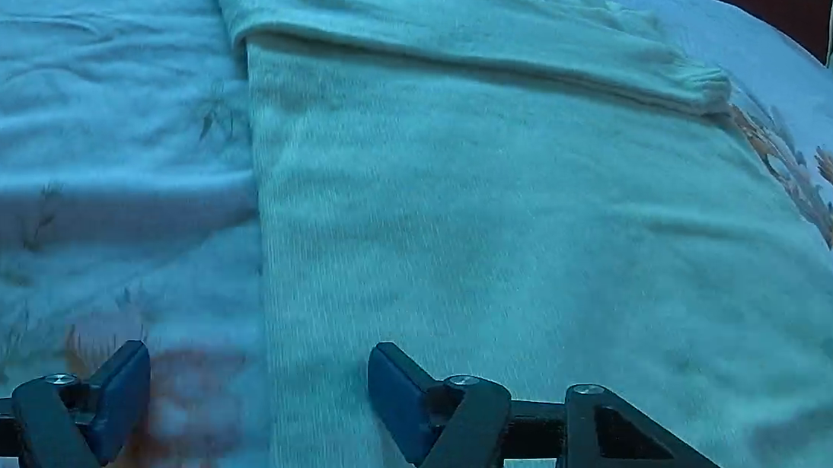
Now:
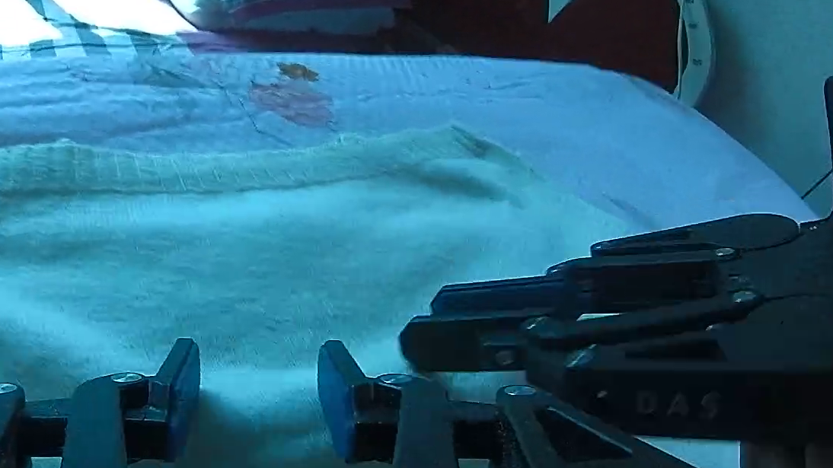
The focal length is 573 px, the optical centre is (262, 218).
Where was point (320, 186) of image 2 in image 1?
out of view
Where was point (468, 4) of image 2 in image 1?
out of view
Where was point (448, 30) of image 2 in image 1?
out of view
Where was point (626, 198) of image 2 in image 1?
[729, 69]
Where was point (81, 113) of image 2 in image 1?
out of view
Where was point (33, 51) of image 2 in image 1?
out of view
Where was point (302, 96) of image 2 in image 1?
out of view
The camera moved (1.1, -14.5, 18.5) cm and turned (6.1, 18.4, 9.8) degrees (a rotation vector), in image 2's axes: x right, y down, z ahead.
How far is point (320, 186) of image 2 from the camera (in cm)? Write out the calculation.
Match in image 1: out of view, so can't triangulate
Depth by eye ≈ 28.2 cm
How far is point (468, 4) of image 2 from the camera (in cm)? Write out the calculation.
Match in image 1: out of view, so can't triangulate
Depth by eye ≈ 132.5 cm
